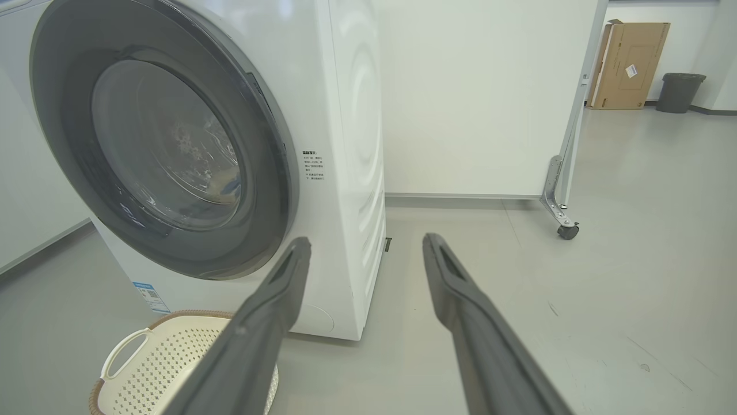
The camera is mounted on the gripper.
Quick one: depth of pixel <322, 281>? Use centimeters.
55.1 centimeters.

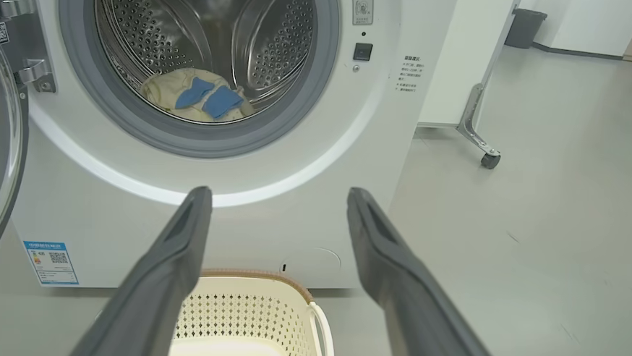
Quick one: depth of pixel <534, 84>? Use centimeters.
227.2 centimeters.

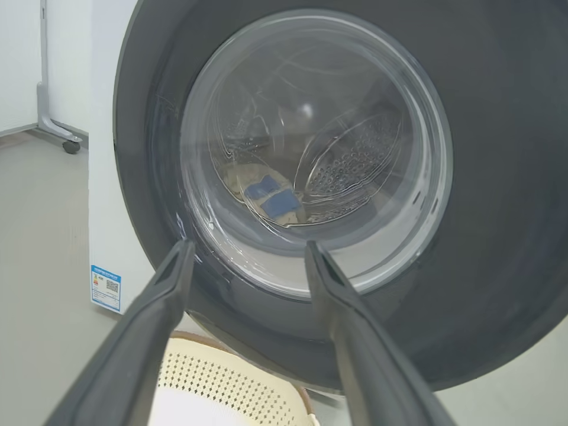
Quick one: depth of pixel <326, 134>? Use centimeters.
39.3 centimeters.

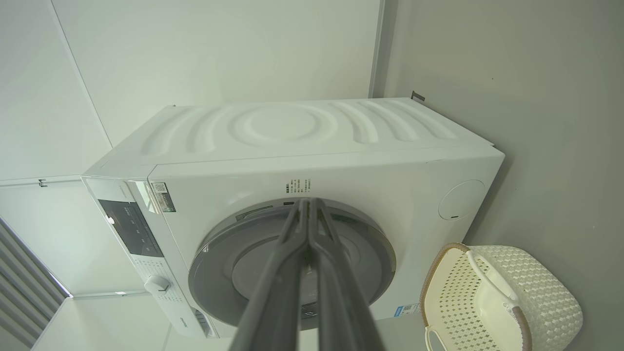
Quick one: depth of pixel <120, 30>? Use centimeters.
69.8 centimeters.

